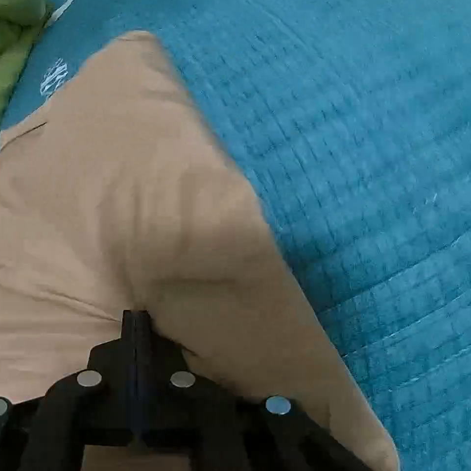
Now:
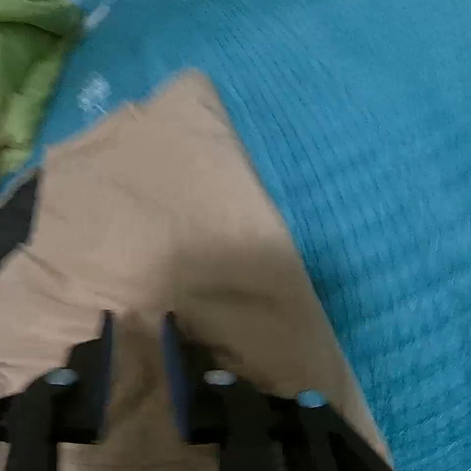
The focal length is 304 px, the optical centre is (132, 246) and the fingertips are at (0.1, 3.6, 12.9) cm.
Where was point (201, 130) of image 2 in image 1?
[150, 92]
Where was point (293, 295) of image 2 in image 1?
[264, 276]
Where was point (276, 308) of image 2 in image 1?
[247, 294]
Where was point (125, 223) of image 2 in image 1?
[74, 205]
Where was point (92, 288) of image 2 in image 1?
[43, 282]
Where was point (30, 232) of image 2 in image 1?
out of view
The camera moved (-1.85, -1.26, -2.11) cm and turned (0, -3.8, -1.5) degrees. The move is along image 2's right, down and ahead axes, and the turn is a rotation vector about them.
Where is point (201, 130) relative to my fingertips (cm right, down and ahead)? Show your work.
Match in image 1: (150, 92)
Lens distortion: too large to triangulate
Depth by eye ≈ 17.9 cm
Right of the camera ≈ 4.4 cm
Down from the camera ≈ -7.4 cm
Offset = (right, down, depth) - fingertips = (4.4, -7.4, 17.9) - (0.1, 3.6, 12.9) = (4.3, -11.0, 5.0) cm
Between the fingers? no
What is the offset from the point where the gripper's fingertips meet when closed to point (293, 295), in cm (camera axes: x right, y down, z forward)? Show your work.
Match in image 1: (264, 276)
Lens distortion: too large to triangulate
Depth by eye ≈ 11.8 cm
Right of the camera ≈ 7.0 cm
Down from the camera ≈ 2.1 cm
Offset = (right, down, depth) - fingertips = (7.0, 2.1, 11.8) - (0.1, 3.6, 12.9) = (6.9, -1.5, -1.1) cm
Between the fingers? no
